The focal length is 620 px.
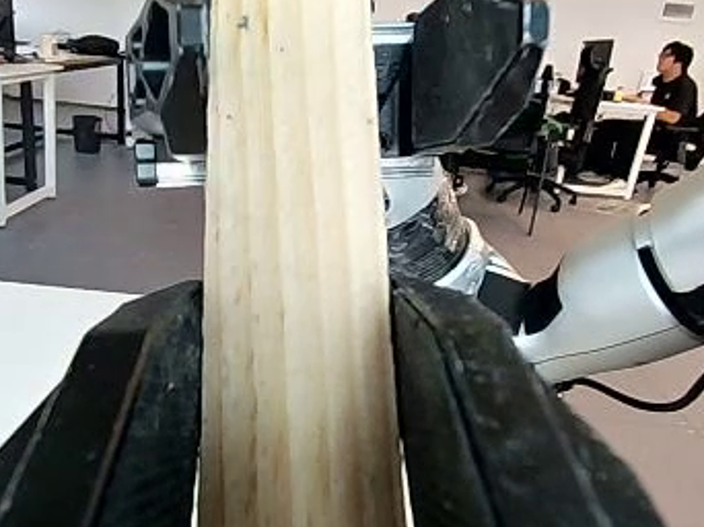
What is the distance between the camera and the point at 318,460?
0.272 feet

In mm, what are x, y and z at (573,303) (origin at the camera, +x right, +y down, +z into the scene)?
(114, 21, 343)

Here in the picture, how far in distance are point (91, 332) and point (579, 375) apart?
0.322 metres

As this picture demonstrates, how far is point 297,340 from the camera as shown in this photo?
0.087 metres

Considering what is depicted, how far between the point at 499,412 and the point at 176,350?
41 millimetres

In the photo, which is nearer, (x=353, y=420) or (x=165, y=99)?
(x=353, y=420)

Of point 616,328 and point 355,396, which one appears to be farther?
point 616,328

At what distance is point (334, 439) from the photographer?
0.084 m

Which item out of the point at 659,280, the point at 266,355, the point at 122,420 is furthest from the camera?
the point at 659,280

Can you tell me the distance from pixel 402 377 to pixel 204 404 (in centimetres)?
2.8

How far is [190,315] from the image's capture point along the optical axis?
3.40 inches

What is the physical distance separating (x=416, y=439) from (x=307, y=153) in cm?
4.7

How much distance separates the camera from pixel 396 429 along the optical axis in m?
0.087

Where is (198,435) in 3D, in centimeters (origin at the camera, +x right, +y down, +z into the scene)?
(-2.1, 2.4, 8.4)

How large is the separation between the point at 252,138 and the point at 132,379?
0.159 ft

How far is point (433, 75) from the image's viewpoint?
16.3cm

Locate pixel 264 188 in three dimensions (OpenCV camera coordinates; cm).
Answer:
(-1.4, -1.2, 9.7)

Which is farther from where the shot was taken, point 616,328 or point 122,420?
point 616,328

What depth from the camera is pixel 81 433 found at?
61 millimetres

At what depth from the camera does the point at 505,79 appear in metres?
0.142

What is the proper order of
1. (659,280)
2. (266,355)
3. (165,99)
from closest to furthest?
(266,355) < (165,99) < (659,280)

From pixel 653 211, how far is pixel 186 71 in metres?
0.274

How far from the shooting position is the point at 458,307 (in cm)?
8.8
